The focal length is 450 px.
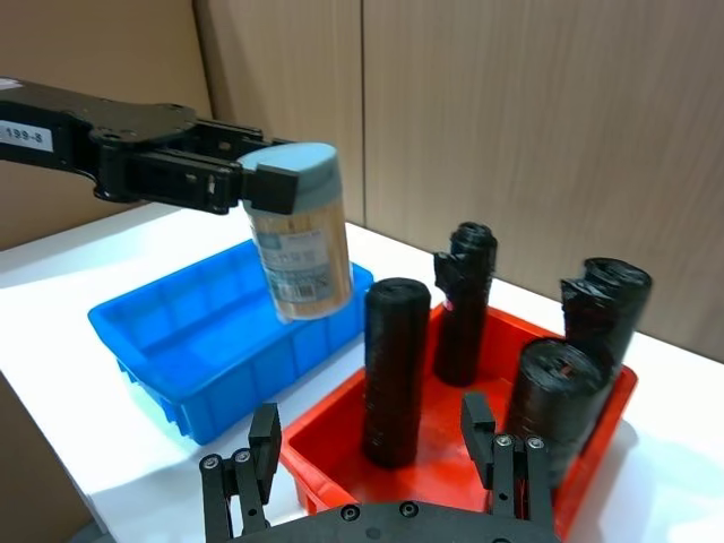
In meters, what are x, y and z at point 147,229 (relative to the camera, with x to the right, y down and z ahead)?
(-0.361, -0.073, 0.754)

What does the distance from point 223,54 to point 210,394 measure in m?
0.676

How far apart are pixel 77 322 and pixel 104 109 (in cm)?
42.3

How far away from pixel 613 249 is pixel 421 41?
1.104 ft

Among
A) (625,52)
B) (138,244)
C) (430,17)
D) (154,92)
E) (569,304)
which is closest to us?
(569,304)

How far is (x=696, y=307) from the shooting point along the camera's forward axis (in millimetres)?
463

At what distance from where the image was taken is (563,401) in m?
0.219

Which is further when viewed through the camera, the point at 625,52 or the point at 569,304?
the point at 625,52

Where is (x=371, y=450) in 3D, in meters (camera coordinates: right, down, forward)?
(0.010, 0.145, 0.360)

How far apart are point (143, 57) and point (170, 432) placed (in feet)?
2.153

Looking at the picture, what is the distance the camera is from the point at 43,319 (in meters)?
0.537

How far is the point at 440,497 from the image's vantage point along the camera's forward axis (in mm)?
344

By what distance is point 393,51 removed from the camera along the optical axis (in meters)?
0.578

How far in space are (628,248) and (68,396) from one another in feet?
1.978

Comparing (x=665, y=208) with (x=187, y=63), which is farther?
(x=187, y=63)

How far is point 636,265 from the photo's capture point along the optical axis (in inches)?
19.15

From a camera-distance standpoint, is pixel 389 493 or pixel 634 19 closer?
pixel 389 493

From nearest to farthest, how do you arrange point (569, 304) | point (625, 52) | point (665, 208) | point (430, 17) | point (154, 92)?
point (569, 304) → point (625, 52) → point (665, 208) → point (430, 17) → point (154, 92)

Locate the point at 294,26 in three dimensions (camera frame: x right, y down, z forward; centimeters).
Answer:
(-9.9, -37.2, 67.0)

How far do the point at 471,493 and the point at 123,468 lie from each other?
285mm

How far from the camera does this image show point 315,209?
0.206 meters

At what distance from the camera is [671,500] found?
0.342m

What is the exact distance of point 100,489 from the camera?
35.3 centimetres
